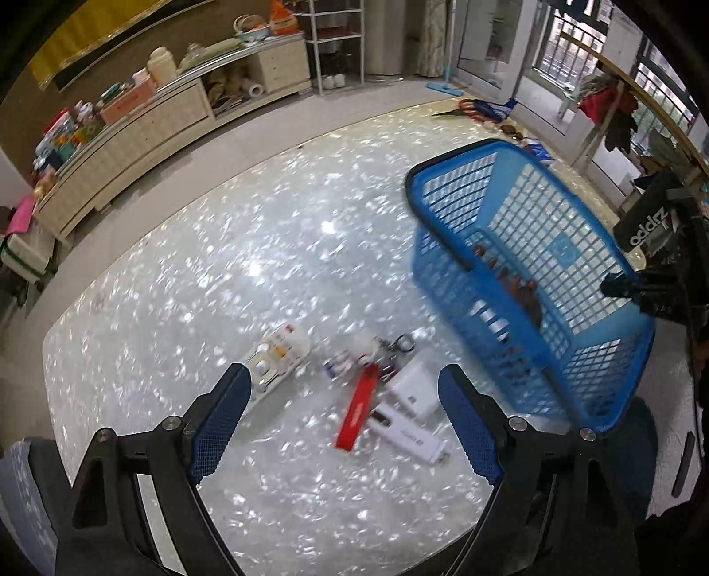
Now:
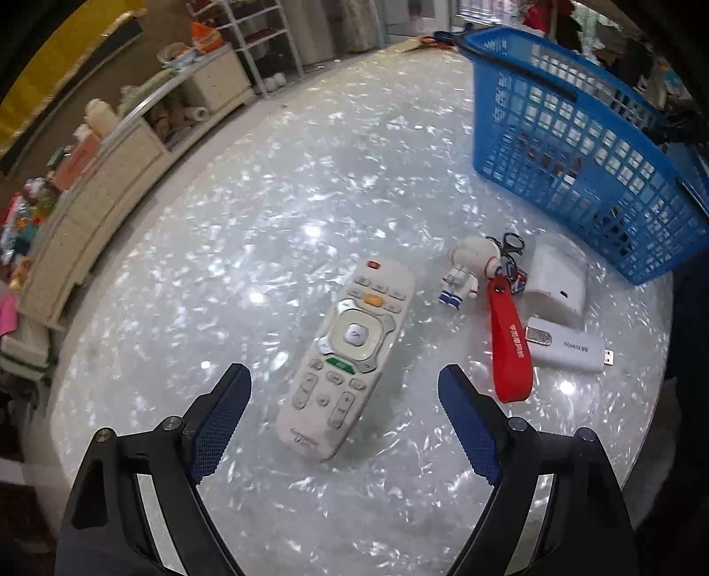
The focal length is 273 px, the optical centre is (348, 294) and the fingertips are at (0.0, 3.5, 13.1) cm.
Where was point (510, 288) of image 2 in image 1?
[379, 376]
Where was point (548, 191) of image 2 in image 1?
[460, 314]
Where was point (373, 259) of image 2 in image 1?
[292, 324]
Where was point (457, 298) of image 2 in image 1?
[334, 370]
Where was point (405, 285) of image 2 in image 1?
[302, 350]
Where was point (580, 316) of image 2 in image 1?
[423, 419]
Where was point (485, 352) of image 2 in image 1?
[343, 410]
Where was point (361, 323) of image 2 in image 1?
[267, 362]
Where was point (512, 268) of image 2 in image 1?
[392, 363]
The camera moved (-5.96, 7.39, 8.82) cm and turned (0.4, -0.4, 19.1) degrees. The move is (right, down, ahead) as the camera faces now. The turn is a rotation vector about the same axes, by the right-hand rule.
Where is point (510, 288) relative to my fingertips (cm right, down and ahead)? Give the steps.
Same point in image 1: (379, 376)
Lens distortion: too large to triangulate
Depth by eye ≈ 17.7 cm
Right of the camera ≈ 12.0 cm
Down from the camera ≈ -0.5 cm
Offset = (right, down, depth) - fingertips = (12.0, -0.5, 17.7) - (0.0, 3.5, 13.1) = (12.0, -4.0, 4.6) cm
Would closing now pinch that exact spot? no
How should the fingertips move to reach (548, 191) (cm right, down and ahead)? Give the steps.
Same point in image 1: (460, 314)
Lens distortion: too large to triangulate
Depth by eye ≈ 18.1 cm
Right of the camera ≈ 17.7 cm
Down from the camera ≈ -9.2 cm
Offset = (right, down, depth) - fingertips = (17.7, -9.2, 18.1) - (0.0, 3.5, 13.1) = (17.7, -12.7, 5.0) cm
Would closing now pinch that exact spot? no
